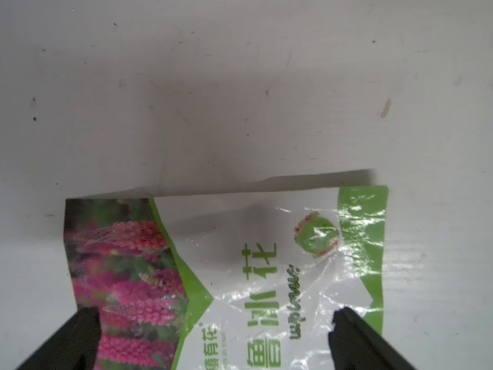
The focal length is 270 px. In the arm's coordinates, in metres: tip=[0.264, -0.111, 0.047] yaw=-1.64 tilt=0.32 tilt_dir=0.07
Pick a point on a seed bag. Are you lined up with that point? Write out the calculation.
Seed bag: at (218, 279)
Where the gripper would land: (218, 265)
Error right in the picture ≈ -0.001 m
Error up in the picture ≈ -0.007 m
Picture right, in the arm's axes = (cos(yaw), sin(yaw)) = (cos(-1.64), sin(-1.64)) = (-0.069, -0.998)
Picture up, in the arm's axes = (-sin(yaw), cos(yaw)) = (0.998, -0.069)
Move = error right × picture right + error up × picture up = -0.001 × (-0.069, -0.998) + (-0.007) × (0.998, -0.069) = (-0.007, 0.001) m
New position = tip + move = (0.264, -0.111) + (-0.007, 0.001) = (0.257, -0.110) m
Distance to move = √((-0.007)² + 0.001²) = 0.007 m
Lined up (within 0.02 m)? 0.007 < 0.02, so yes
